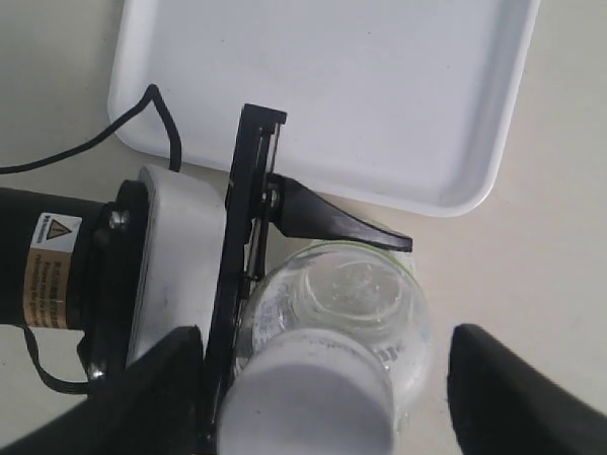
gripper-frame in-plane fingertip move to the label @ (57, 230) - Left 10 cm, up 0 cm.
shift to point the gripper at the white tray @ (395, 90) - Right 5 cm, up 4 cm.
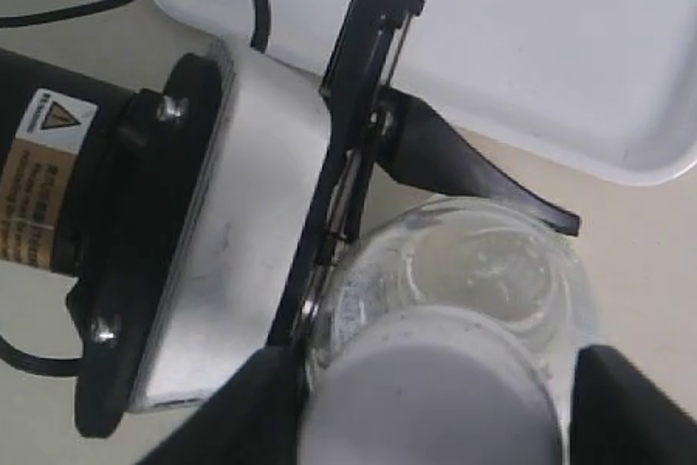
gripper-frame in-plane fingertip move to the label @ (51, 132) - Left 10 cm, up 2 cm.
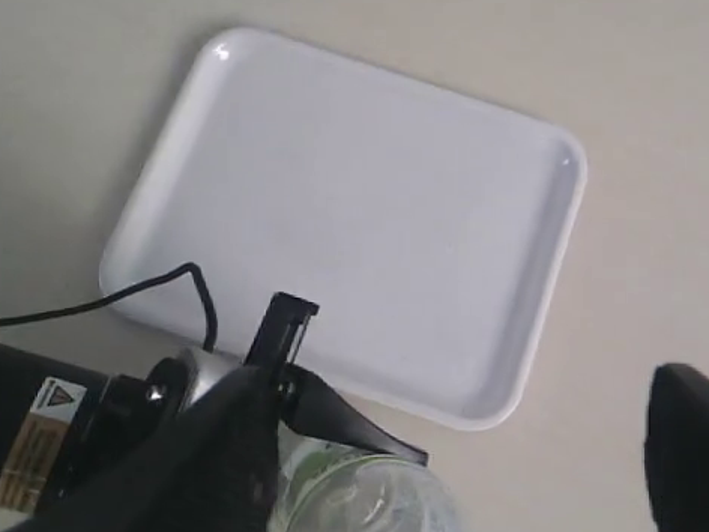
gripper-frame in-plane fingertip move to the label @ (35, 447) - Left 15 cm, down 10 cm.
